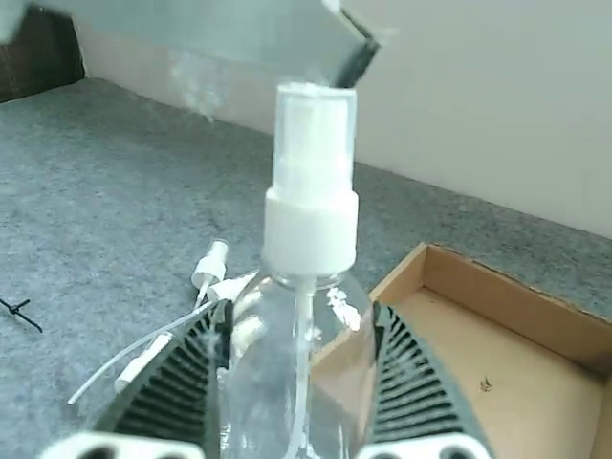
Find the depth of the upright bottle located at x=304, y=403. Roughly is fine. 110 mm
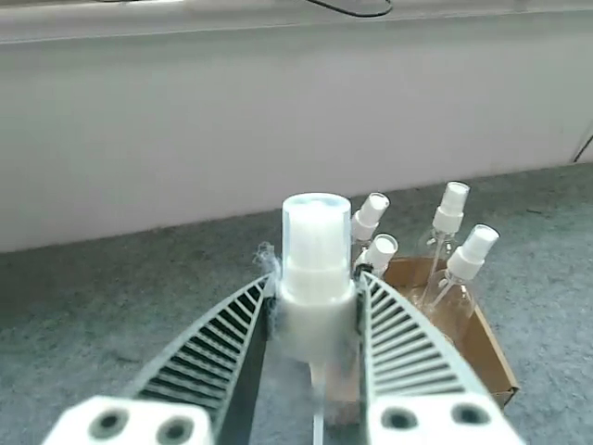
Find the depth of the pale wall located at x=278, y=121. Roughly is fine. 502 mm
